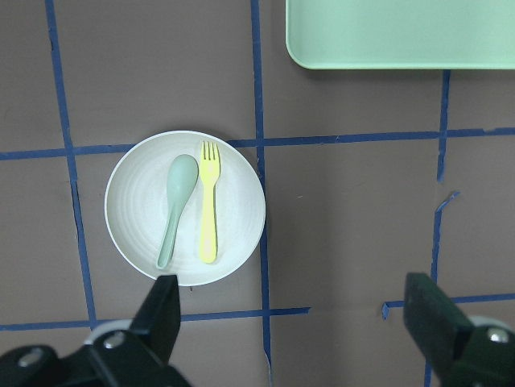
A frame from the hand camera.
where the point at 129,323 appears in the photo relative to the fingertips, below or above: below
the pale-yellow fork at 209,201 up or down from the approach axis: down
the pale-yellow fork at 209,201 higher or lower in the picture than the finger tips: higher
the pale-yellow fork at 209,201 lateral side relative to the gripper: left
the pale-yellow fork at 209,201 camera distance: 48.1 cm
